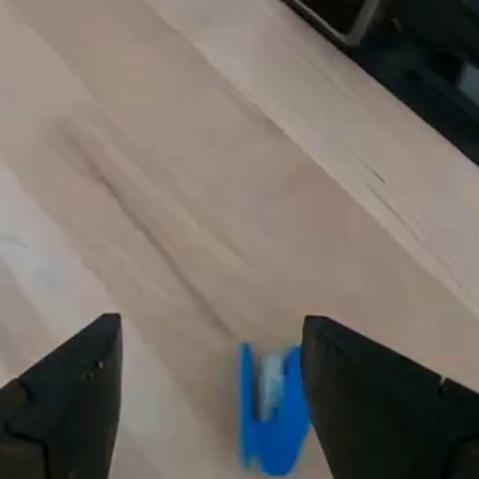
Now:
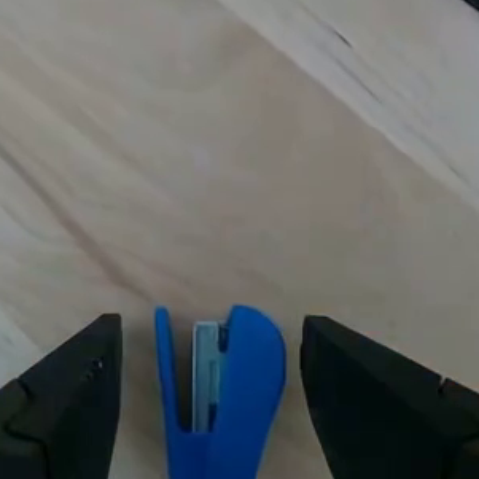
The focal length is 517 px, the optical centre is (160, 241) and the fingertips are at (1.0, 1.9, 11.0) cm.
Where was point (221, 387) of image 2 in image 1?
[284, 397]
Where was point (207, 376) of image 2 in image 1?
[274, 389]
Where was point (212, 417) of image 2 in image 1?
[275, 415]
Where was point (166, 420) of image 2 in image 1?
[242, 414]
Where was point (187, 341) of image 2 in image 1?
[258, 366]
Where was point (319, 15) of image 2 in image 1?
[365, 160]
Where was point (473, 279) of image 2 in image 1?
[456, 347]
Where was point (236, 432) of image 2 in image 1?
[288, 424]
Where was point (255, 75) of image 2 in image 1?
[318, 198]
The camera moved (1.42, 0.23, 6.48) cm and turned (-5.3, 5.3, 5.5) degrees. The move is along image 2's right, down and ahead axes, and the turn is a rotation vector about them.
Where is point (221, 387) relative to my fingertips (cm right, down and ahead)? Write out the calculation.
In image 1: (284, 397)
Lens distortion: small
With the camera's turn undone = (284, 397) rotated by (5.3, -5.3, -5.5) degrees = (244, 334)
Disparity in y = 334 - 387 = -53 px
Pixels from centre = 334 - 241 = 93 px
Depth = (focal length · move down - pixels from centre · move ahead) / disparity = (517 · 0.23 - 93 · 6.48) / (-53) = (118.91 - 602.64) / (-53) = -483.73 / (-53) = 9.1 cm
Right of the camera = (x - centre x) · depth / focal length = (221 - 160) · 9.1 / 517 = 1.1 cm
Down from the camera = (y - centre y) · depth / focal length = (387 - 241) · 9.1 / 517 = 2.6 cm
From the fingertips = (right, down, depth) - fingertips = (1.1, 2.6, 9.1) - (1.0, 1.9, 11.0) = (0.1, 0.7, -1.9) cm
Is that point where the fingertips would close? yes
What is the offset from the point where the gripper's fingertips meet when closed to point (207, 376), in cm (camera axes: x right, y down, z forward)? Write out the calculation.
In image 1: (274, 389)
Lens distortion: small
With the camera's turn undone = (274, 389) rotated by (5.3, -5.3, -5.5) degrees = (234, 328)
Disparity in y = 328 - 376 = -48 px
Pixels from centre = 328 - 241 = 87 px
Depth = (focal length · move down - pixels from centre · move ahead) / disparity = (517 · 0.23 - 87 · 6.48) / (-48) = (118.91 - 563.76) / (-48) = -444.85 / (-48) = 9.3 cm
Right of the camera = (x - centre x) · depth / focal length = (207 - 160) · 9.3 / 517 = 0.8 cm
Down from the camera = (y - centre y) · depth / focal length = (376 - 241) · 9.3 / 517 = 2.4 cm
From the fingertips = (right, down, depth) - fingertips = (0.8, 2.4, 9.3) - (1.0, 1.9, 11.0) = (-0.2, 0.5, -1.7) cm
Is that point where the fingertips would close? yes
